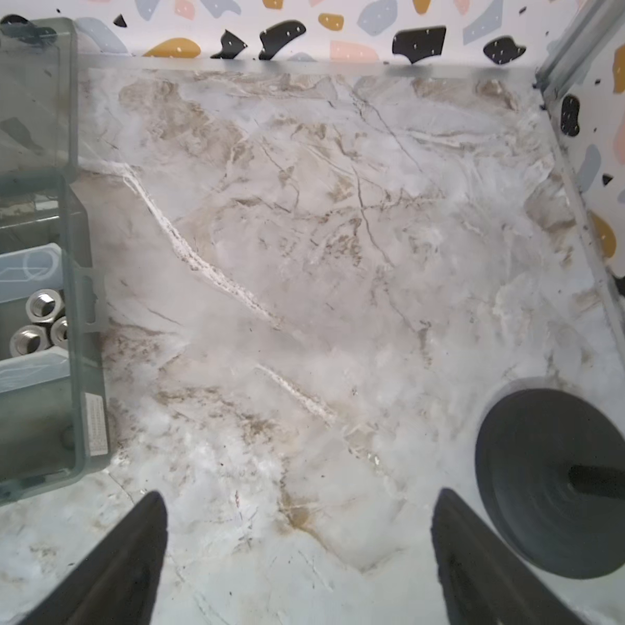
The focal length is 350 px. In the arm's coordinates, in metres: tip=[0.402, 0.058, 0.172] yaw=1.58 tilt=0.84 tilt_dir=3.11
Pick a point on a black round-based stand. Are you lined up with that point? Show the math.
Black round-based stand: at (557, 482)
Going straight down, the gripper lands at: (286, 478)
Gap right in the picture: about 0.184 m
Gap up in the picture: about -0.004 m
Picture right, in the arm's axes = (cos(yaw), sin(yaw)) = (cos(1.58), sin(1.58)) = (-0.009, 1.000)
Picture up, in the arm's axes = (-sin(yaw), cos(yaw)) = (-1.000, -0.009)
Move = gap right * picture right + gap up * picture up = 0.184 * (-0.009, 1.000) + (-0.004) * (-1.000, -0.009) = (0.002, 0.184) m
Goal = tip + move = (0.402, 0.058) + (0.002, 0.184) = (0.404, 0.242) m
Distance to move = sqrt(0.002^2 + 0.184^2) = 0.184 m
Lined up (within 0.02 m)? 0.184 >= 0.02, so no
